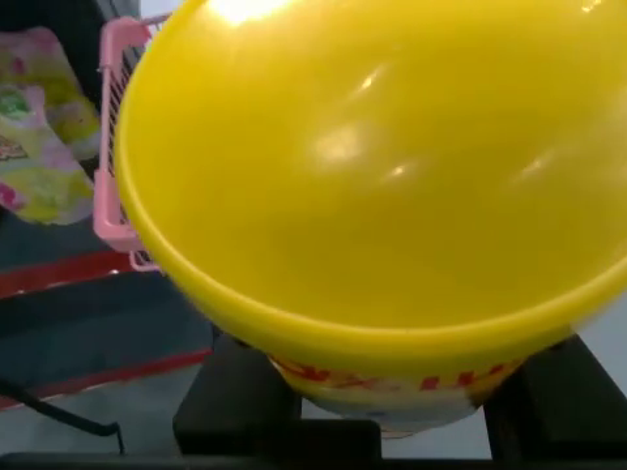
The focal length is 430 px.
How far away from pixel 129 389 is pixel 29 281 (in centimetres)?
48.4

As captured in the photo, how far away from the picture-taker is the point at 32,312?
100.6cm

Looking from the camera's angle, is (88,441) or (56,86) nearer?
(56,86)

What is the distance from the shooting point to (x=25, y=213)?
0.628 m

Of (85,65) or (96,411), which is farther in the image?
(96,411)

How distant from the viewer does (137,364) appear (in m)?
0.956

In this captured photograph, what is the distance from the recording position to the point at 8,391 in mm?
946

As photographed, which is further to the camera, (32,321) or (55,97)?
(32,321)

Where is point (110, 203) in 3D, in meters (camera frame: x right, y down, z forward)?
(-0.187, -0.030, 0.414)

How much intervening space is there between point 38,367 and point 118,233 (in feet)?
2.470

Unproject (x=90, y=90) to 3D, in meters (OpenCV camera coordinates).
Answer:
(-0.313, -0.205, 0.635)

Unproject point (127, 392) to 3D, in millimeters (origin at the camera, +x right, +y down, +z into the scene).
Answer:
(-426, 363, 1027)

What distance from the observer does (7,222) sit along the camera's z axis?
657 millimetres

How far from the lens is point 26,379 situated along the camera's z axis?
0.952 meters

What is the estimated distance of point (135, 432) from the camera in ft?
3.283

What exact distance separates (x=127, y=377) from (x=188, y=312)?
0.611 ft

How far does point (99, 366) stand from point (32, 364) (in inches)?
5.57

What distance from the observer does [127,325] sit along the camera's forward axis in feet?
3.233

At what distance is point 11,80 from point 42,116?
0.114 metres

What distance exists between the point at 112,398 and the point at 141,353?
0.519ft

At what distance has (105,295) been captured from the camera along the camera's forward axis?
1014 mm
